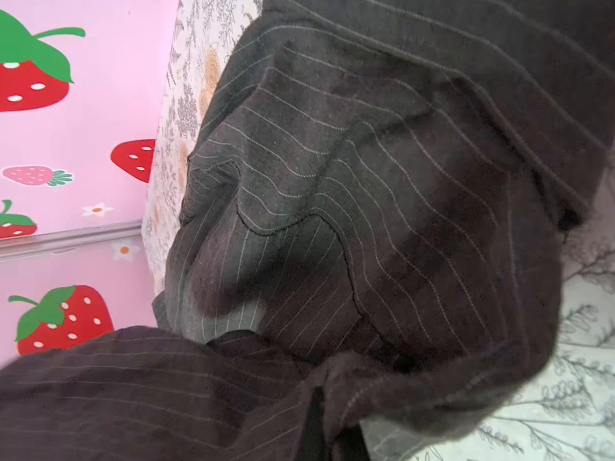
**Question:** What's the range from the camera to the surface at (13, 274) in centimeters?
**Answer:** 78.0cm

**Question:** 10cm — is the surface at (286, 211) closer than that to the camera?
**Answer:** No

**Question:** From this vantage point, how far off is the surface at (98, 263) in centimeters?
**Answer:** 86.0cm

**Question:** Of the surface at (549, 176) and the surface at (45, 290), which one is farther from the camera?
**Answer:** The surface at (45, 290)

**Question:** distance camera the surface at (368, 55)
In centimeters, please.
**Answer:** 12.8cm

**Question:** From this vantage point, how far off is the surface at (309, 263) in centimeters?
**Answer:** 18.5cm

